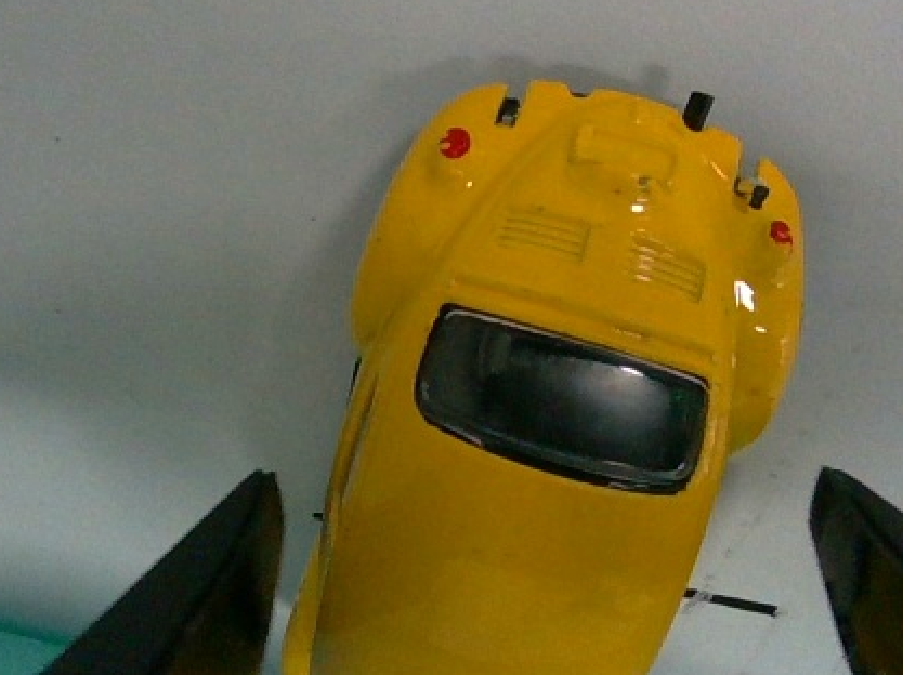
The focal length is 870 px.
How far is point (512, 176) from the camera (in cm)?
8.5
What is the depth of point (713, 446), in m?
0.081
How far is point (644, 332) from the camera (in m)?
0.079
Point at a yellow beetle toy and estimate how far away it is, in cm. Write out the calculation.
Pixel: (553, 457)
Edge pixels: (353, 390), (723, 463)
Span in pixels = sqrt((723 - 353)^2 + (463 - 390)^2) = 377 px
True span: about 3.7 cm
Depth = focal length * true span / span in pixels = 870 * 3.7 / 377 = 8.5 cm
